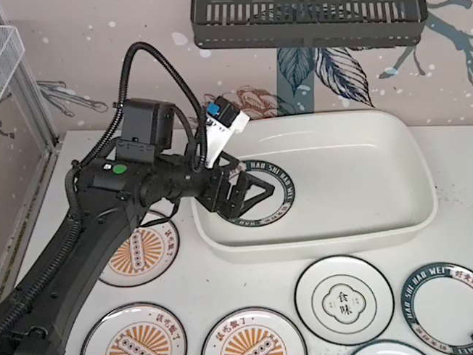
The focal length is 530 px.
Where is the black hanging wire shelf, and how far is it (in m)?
(256, 9), 0.957 m
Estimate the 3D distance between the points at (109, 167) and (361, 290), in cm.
55.5
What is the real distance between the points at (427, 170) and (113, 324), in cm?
65.9
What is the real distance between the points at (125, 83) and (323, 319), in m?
0.54
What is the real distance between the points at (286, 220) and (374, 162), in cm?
25.9
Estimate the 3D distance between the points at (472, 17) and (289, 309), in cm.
67.6
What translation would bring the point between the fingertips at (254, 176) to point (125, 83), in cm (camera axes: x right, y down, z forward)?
-15.3, -11.3, -15.7
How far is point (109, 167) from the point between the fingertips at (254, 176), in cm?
25.7
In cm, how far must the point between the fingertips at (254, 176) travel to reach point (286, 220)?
27.7
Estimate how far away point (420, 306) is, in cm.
94.8
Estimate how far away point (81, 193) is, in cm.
57.1
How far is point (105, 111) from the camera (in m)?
1.23
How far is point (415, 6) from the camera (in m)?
0.94
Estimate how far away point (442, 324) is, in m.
0.93
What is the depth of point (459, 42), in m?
1.10
